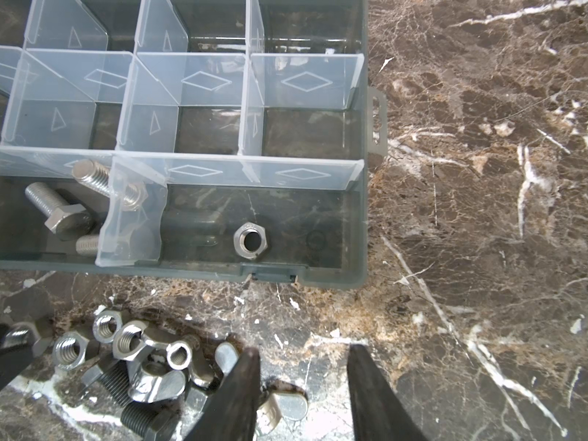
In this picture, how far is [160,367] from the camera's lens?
0.177m

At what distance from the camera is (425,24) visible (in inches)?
8.43

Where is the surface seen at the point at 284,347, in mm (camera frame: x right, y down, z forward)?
(-6, 87, 183)

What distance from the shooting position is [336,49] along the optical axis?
213mm

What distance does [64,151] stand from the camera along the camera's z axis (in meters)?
0.151

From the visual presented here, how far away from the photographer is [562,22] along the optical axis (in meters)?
0.205

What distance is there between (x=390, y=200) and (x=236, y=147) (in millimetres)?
131

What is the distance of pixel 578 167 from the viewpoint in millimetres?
186

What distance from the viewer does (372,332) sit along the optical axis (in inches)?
7.08

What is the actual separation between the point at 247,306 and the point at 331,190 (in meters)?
0.105

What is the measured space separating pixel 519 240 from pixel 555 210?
37 millimetres

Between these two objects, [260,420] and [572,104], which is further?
[572,104]

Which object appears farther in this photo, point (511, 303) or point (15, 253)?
point (15, 253)

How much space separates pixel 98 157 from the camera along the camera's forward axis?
15.2 centimetres

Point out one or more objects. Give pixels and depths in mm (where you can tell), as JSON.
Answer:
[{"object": "lone silver nut", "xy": [250, 241], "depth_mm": 192}, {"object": "translucent divider", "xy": [131, 213], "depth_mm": 163}, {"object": "box", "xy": [333, 276]}]

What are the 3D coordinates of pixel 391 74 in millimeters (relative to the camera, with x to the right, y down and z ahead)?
(85, -118, 209)

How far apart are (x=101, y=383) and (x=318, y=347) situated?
148 millimetres

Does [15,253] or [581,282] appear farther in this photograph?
[15,253]
